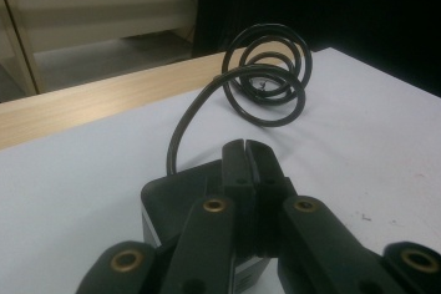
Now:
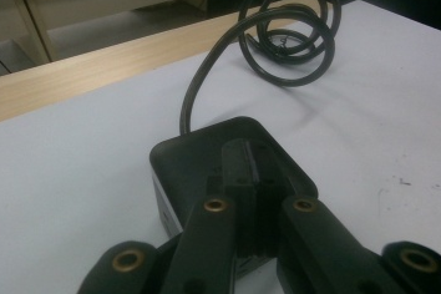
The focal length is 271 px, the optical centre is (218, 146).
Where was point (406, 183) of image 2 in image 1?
[367, 219]
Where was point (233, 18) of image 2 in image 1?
[219, 58]
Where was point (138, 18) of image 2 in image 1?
[126, 45]
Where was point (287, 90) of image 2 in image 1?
[265, 130]
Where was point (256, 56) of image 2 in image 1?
[237, 97]
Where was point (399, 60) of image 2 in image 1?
[364, 105]
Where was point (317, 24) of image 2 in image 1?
[290, 78]
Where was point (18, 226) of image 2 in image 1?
[5, 256]
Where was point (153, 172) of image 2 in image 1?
[143, 209]
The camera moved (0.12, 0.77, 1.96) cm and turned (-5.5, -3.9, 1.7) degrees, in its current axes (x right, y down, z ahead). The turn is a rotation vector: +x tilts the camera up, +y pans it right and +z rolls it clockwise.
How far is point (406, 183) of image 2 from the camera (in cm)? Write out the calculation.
Match in image 1: (367, 219)
Lens distortion: small
With the camera's turn undone = (367, 219) rotated by (5.5, 3.9, -1.7) degrees = (390, 189)
Parallax in x = 390 - 406 = -16 px
Pixels from centre = 390 - 218 = 172 px
Depth = (focal length · move right - pixels from centre · move ahead) / parallax = (271 · 0.12 - 172 · 1.96) / (-16) = (32.52 - 337.12) / (-16) = -304.6 / (-16) = 19.0 cm
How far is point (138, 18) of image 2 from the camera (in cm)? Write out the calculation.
Match in image 1: (126, 45)
Lens distortion: small
With the camera's turn undone = (126, 45) rotated by (5.5, 3.9, -1.7) degrees = (139, 19)
Parallax in x = 139 - 138 = 1 px, too small to triangulate
Depth by eye ≈ 170.1 cm
